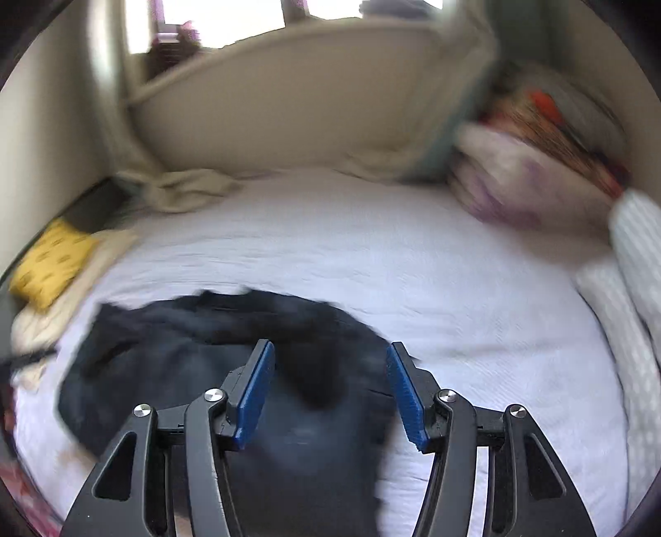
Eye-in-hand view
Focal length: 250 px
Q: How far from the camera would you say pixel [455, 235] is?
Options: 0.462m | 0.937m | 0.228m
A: 0.462m
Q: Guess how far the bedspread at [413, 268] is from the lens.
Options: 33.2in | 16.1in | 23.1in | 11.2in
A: 16.1in
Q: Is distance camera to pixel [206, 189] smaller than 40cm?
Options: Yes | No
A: No
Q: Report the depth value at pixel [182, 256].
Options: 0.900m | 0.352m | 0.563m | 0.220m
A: 0.563m
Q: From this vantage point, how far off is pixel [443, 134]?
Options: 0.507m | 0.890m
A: 0.507m
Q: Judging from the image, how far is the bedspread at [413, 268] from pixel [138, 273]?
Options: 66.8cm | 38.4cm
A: 66.8cm
